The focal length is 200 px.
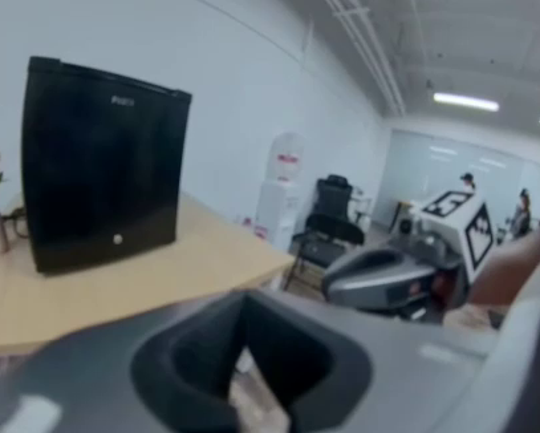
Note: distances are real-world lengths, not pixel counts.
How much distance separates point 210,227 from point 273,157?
4.042 ft

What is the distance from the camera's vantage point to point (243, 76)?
1.36m

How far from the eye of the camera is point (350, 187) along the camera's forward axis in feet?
8.95

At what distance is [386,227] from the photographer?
4449 millimetres

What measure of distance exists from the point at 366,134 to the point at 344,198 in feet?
6.53

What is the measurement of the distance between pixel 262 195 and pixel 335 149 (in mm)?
1607

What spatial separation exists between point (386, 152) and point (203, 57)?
458.7cm

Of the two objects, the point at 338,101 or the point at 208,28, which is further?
the point at 338,101

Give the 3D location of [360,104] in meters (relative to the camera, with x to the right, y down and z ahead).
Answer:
(1.677, -1.955, 3.167)

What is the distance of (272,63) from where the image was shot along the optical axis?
1523 millimetres

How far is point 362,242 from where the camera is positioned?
1.33 metres

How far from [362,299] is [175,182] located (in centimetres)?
54.6

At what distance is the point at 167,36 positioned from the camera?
0.84 m

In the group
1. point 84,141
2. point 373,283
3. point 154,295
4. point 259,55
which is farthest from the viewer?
point 259,55

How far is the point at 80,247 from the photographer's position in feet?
1.16

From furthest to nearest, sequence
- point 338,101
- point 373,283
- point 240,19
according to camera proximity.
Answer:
point 338,101, point 240,19, point 373,283

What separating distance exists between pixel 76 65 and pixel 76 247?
405mm

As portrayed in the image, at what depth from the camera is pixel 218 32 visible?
3.485 ft

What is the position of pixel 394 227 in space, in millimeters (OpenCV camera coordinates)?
(2830, 302, 4299)

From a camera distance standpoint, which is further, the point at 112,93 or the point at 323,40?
the point at 323,40

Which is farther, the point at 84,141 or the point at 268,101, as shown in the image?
the point at 268,101

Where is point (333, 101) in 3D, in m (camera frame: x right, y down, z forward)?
(0.922, -1.556, 2.477)

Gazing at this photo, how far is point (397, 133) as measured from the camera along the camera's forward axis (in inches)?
162.03
